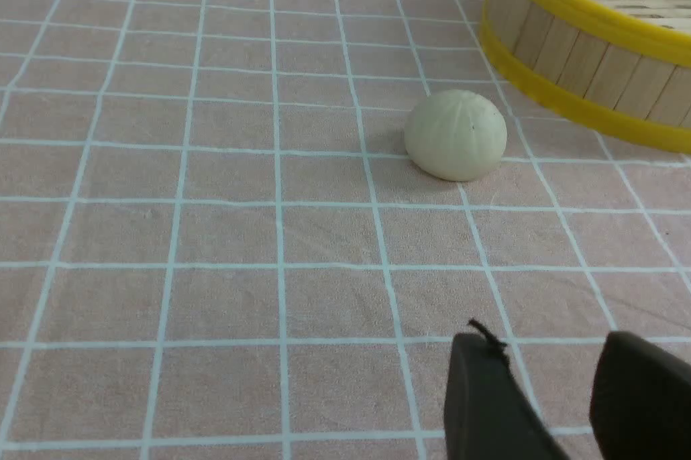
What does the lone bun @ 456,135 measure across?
5.1 centimeters
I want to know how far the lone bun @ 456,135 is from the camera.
30.0 centimeters
